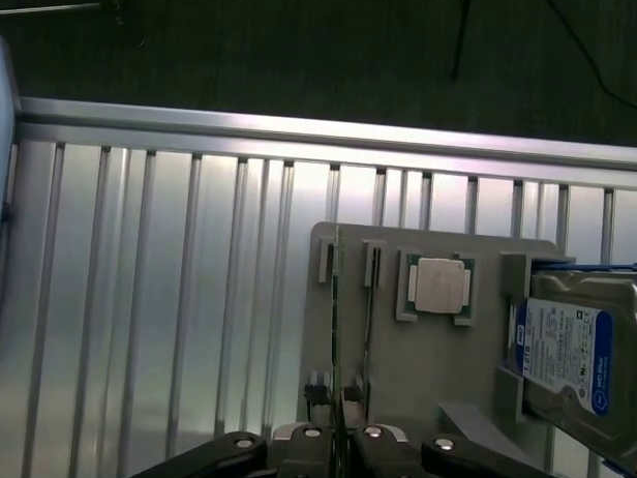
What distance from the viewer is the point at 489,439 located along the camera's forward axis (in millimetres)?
264

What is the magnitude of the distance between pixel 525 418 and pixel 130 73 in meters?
1.290

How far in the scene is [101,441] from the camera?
332 mm

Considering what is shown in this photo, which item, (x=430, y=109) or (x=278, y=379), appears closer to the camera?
(x=278, y=379)

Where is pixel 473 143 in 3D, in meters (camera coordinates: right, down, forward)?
(0.133, -0.082, 0.352)

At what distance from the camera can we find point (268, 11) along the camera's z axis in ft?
3.965

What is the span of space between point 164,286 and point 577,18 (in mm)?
1469

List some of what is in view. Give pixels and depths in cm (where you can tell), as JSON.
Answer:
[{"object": "grey parts holder", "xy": [418, 378], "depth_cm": 33.1}, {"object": "square silver processor", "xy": [441, 285], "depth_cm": 32.4}, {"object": "slatted metal table", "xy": [171, 305], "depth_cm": 34.2}, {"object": "blue-labelled hard drive", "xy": [573, 351], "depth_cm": 24.8}, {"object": "ram", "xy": [335, 305]}]

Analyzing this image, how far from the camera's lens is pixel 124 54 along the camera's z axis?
1.189 metres

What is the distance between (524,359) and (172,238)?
0.296 meters

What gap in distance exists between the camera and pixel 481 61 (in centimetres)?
121.4

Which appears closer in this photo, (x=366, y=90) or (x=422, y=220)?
(x=422, y=220)

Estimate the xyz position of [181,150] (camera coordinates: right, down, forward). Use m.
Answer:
(-0.118, -0.076, 0.351)

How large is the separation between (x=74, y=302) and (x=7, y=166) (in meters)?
0.124

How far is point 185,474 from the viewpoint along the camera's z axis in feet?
0.275

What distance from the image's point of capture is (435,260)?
1.069 feet

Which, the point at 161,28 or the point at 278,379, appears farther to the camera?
the point at 161,28

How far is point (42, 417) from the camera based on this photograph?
1.087ft
